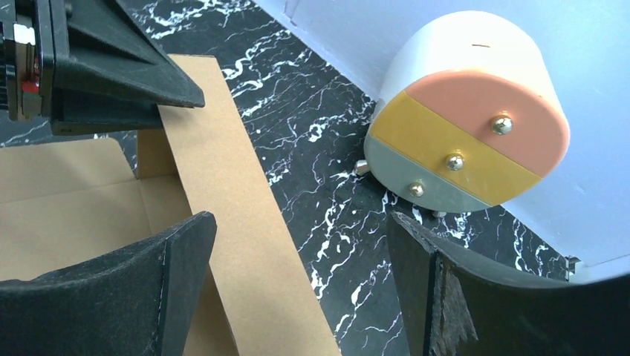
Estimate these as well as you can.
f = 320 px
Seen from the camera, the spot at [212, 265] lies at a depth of 182 mm.
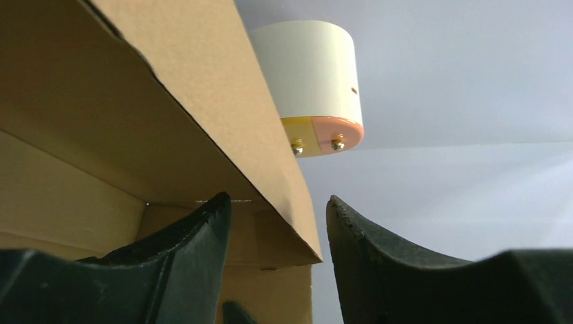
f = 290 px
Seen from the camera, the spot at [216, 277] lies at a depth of 120 mm.
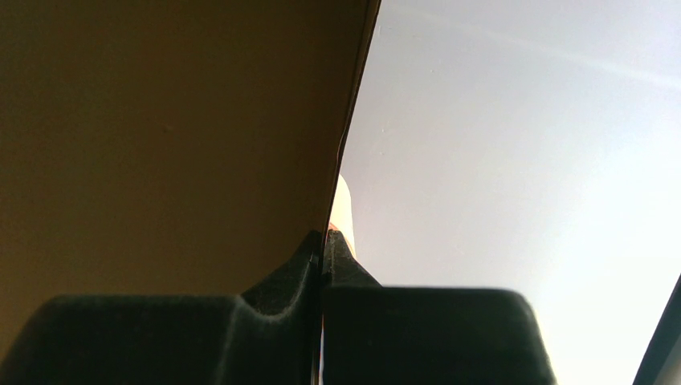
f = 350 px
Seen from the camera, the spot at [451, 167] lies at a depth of 636 mm.
